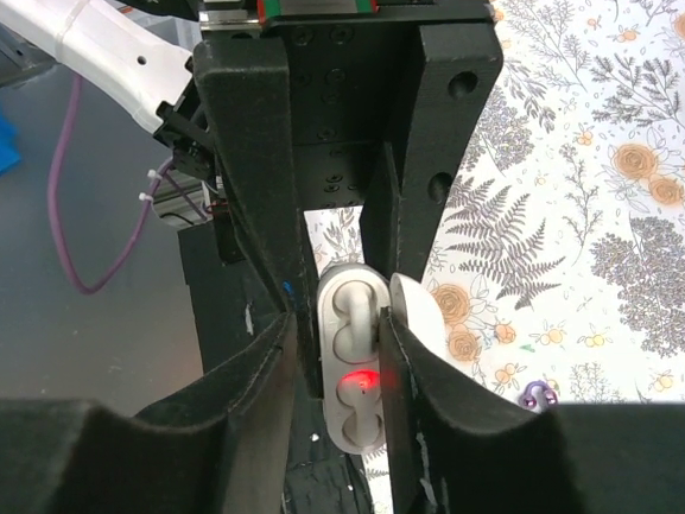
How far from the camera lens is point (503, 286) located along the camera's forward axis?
1.441 ft

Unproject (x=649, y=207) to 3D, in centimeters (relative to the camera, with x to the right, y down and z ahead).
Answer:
(29.5, -4.8, 44.4)

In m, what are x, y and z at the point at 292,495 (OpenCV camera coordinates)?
(-0.044, 0.212, 0.409)

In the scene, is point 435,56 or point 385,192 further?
point 385,192

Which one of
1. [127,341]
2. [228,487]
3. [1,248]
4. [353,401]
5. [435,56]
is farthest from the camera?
[1,248]

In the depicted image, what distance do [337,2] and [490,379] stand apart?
1.212 feet

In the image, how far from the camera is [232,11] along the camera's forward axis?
11.9 cm

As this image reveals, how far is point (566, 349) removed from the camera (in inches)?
16.25

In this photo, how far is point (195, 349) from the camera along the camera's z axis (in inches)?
18.28

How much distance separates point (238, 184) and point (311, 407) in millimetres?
341

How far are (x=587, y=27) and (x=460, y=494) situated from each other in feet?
1.979

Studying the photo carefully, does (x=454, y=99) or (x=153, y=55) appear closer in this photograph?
(x=454, y=99)

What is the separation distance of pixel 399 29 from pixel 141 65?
0.309 m

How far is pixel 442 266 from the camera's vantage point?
0.454 metres

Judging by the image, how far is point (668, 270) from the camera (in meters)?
0.422

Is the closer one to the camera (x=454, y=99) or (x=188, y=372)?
(x=454, y=99)

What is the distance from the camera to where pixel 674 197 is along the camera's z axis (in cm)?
44.3

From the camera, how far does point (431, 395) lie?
0.265 ft

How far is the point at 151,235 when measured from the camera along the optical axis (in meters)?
0.514

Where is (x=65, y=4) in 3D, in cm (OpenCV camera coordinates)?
(-19.9, -18.2, 33.4)

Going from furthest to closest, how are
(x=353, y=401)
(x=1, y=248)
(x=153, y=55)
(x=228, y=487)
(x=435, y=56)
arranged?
(x=1, y=248) > (x=153, y=55) > (x=353, y=401) > (x=435, y=56) > (x=228, y=487)

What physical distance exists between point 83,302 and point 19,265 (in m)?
0.101

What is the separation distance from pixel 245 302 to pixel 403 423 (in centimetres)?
39.3
